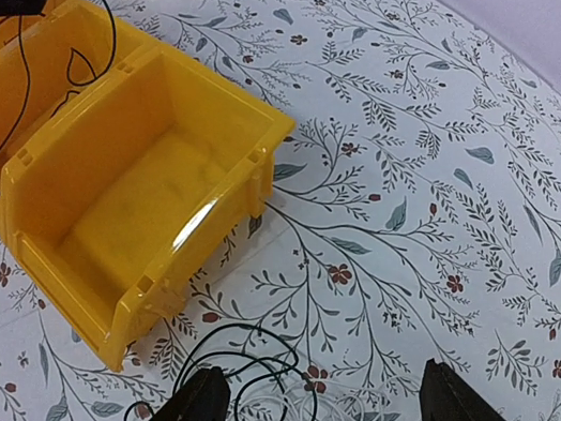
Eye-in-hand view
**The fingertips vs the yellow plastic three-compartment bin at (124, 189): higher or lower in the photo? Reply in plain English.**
The fingertips are lower in the photo.

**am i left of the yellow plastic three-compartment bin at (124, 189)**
No.

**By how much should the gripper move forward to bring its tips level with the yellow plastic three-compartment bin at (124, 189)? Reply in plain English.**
Measured along the approach axis, the fingertips are short of the yellow plastic three-compartment bin at (124, 189) by 169 mm.

